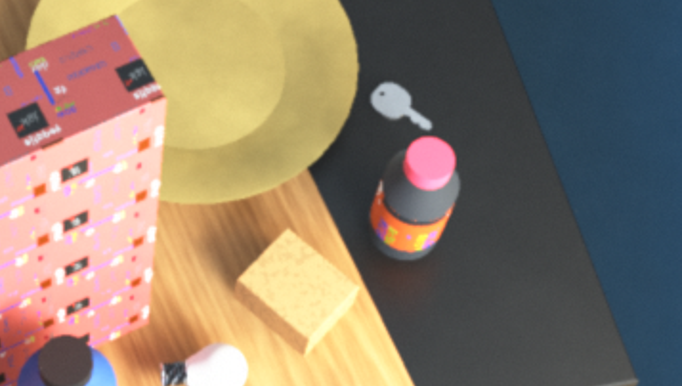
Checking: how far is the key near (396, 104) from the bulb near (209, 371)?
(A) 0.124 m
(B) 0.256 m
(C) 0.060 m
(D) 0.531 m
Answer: B
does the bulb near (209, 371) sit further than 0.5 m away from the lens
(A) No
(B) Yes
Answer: B
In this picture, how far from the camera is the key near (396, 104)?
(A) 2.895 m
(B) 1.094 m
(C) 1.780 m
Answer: B
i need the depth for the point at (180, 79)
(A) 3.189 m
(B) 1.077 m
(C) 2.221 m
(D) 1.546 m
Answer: B
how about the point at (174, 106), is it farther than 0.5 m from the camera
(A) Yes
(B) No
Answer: A
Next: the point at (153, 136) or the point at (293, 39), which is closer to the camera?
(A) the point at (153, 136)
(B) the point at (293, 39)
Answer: A
